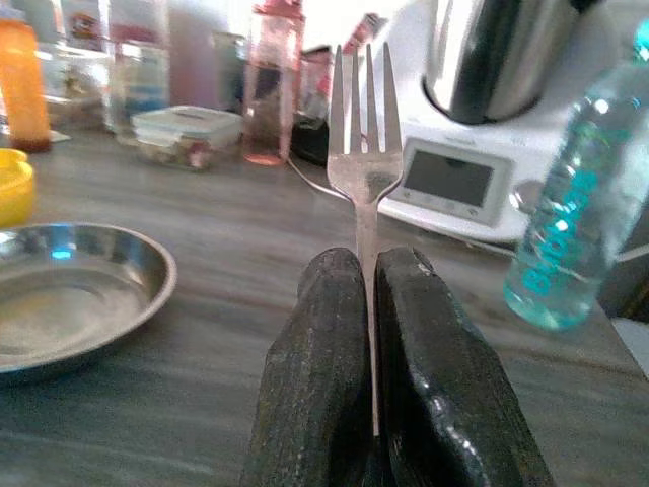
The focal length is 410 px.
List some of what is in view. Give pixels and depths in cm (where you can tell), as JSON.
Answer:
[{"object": "silver metal fork", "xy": [369, 154], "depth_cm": 12.8}, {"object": "clear blue-tinted water bottle", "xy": [562, 223]}]

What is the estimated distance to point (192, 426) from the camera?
0.207 meters

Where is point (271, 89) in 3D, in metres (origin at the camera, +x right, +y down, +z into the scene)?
(-0.078, -0.218, 0.610)

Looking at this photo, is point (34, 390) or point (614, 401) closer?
point (34, 390)

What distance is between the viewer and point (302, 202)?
20.19 inches

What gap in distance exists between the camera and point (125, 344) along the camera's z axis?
249 mm

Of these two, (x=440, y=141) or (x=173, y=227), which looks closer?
(x=173, y=227)

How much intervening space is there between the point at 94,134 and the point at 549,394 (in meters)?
0.682

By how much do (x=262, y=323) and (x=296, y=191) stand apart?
0.927ft

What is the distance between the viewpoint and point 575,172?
0.293 meters

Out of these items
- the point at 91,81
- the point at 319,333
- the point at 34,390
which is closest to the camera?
the point at 319,333

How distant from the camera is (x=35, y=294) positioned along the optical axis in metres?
0.271

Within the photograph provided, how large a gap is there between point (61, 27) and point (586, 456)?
2.988 feet

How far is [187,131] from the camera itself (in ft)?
1.706

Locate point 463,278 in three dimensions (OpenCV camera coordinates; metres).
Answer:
(0.136, 0.041, 0.395)

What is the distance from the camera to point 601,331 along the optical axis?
346 mm

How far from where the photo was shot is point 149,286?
275 mm

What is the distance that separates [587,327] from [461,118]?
0.266 metres
